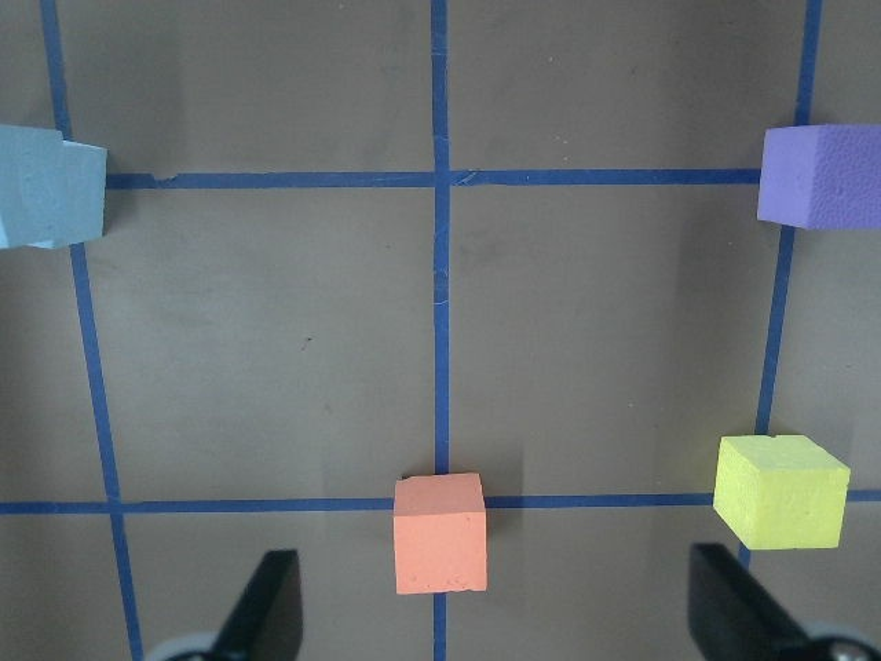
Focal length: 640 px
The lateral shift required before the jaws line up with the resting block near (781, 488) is 8.2in to the right.
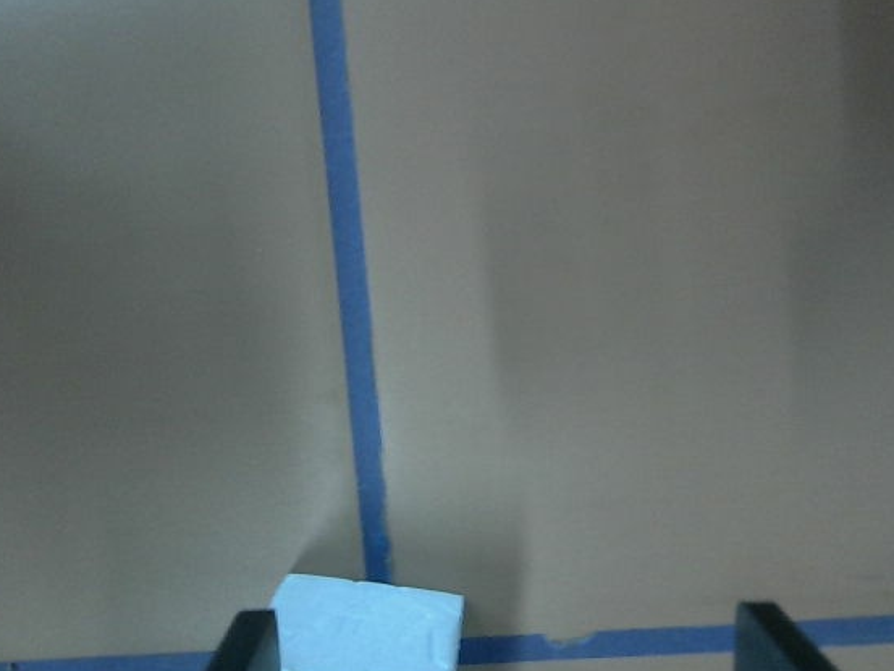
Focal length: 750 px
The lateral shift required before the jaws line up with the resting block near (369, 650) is 1.4in to the left.
